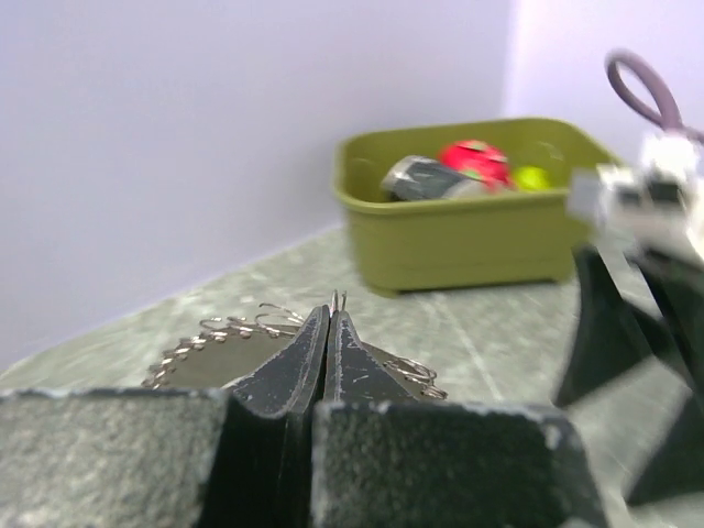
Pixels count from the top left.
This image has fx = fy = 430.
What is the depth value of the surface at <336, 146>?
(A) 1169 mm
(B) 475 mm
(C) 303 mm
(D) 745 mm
(D) 745 mm
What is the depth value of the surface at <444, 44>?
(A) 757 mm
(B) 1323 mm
(A) 757 mm
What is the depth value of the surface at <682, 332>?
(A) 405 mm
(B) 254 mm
(B) 254 mm
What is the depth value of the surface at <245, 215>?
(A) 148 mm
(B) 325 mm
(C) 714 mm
(C) 714 mm
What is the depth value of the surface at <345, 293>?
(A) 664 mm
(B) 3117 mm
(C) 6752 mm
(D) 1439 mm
(A) 664 mm
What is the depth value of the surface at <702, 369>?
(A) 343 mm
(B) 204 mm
(B) 204 mm
